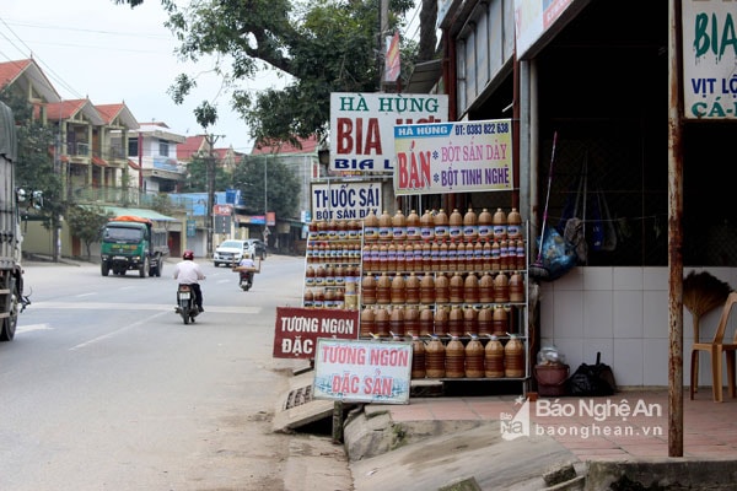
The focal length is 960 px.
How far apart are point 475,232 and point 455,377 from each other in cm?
147

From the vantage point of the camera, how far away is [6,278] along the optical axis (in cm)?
1650

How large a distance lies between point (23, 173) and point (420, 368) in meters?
52.2

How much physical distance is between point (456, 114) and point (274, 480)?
8.63 meters

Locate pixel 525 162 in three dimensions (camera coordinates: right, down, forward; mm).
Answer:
(1596, -845, 9805)

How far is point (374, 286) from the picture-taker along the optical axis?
32.1ft

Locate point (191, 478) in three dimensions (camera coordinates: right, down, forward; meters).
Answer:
(-1.36, 1.79, 7.40)

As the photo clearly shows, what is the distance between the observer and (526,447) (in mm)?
6691

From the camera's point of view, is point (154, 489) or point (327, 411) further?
point (327, 411)

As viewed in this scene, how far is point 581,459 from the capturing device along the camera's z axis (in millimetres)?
5953

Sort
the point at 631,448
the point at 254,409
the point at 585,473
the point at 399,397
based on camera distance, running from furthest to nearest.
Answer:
the point at 254,409 → the point at 399,397 → the point at 631,448 → the point at 585,473

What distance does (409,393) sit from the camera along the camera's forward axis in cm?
910

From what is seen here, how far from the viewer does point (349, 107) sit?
13.3m

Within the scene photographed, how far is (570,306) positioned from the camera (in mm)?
9594

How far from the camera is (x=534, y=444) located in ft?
22.0

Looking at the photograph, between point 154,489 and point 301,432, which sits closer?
point 154,489

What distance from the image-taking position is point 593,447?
6.52 meters

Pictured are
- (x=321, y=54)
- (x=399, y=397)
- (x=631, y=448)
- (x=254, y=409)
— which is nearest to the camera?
(x=631, y=448)

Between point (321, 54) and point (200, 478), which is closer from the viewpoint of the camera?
point (200, 478)

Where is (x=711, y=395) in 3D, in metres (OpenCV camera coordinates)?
(3.24, 1.42, 9.07)

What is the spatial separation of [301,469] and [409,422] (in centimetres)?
96

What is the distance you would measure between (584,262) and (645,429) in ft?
8.45

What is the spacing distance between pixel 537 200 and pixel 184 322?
1326 centimetres
